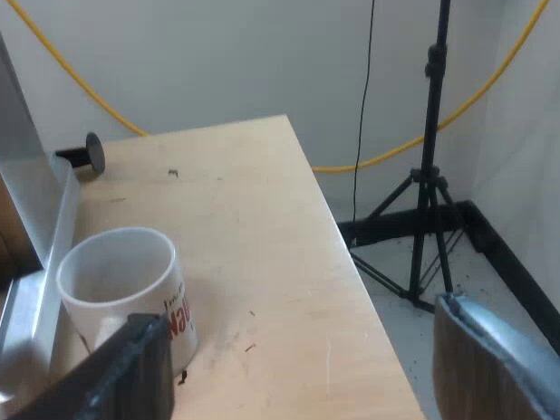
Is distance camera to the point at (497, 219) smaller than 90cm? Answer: No.
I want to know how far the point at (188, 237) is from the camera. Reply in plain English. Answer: The camera is 56.5cm from the point at (188, 237).
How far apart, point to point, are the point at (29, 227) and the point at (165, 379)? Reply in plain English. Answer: I get 37.8cm.
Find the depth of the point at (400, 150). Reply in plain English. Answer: It's 126.1cm away.
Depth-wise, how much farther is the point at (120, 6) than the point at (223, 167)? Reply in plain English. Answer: Depth difference is 35.6cm.
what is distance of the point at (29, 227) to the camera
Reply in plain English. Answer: Close to 44.5cm.
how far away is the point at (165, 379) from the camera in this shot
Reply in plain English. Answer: 11.1cm.
